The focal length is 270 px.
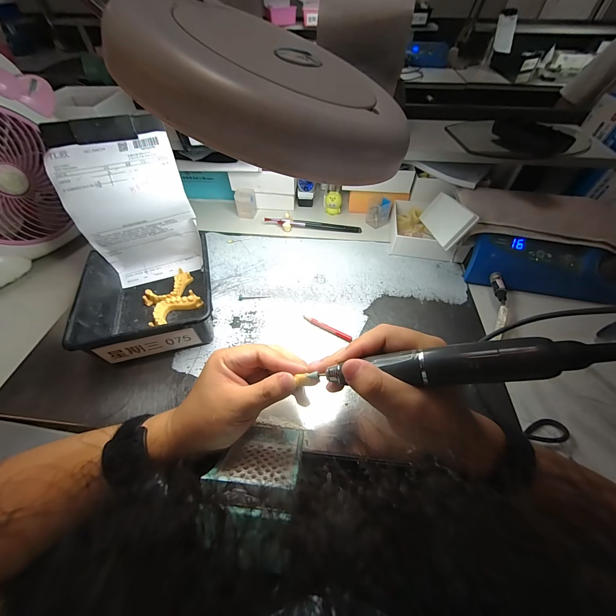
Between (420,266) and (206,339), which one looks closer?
(206,339)

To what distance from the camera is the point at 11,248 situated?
0.430 metres

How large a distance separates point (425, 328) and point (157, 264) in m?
0.435

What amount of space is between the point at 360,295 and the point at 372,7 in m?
0.445

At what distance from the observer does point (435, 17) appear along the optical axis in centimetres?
146.1

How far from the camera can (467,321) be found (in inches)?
15.55

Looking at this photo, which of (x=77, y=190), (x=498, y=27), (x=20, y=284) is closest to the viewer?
(x=77, y=190)

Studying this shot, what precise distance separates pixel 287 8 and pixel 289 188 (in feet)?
5.830

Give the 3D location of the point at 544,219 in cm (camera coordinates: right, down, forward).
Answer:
(35.7, -13.4, 40.3)

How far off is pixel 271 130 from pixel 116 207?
1.057 ft

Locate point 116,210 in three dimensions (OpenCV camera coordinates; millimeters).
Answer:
(-259, -132, 361)

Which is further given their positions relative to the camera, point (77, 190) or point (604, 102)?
point (604, 102)

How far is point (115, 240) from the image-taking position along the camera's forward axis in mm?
390

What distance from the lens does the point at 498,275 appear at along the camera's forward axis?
415 millimetres

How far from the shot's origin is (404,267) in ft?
1.524

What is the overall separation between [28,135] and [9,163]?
0.056 meters

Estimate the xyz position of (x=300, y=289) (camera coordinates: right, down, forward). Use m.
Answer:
(-0.012, -0.030, 0.433)

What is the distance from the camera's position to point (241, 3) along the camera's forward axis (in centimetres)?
44.0

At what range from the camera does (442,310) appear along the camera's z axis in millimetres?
407

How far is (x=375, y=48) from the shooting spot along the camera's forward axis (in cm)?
43.7

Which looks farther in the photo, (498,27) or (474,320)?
(498,27)

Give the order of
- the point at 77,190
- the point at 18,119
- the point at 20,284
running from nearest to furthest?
the point at 77,190, the point at 18,119, the point at 20,284

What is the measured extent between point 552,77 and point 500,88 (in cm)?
26.8
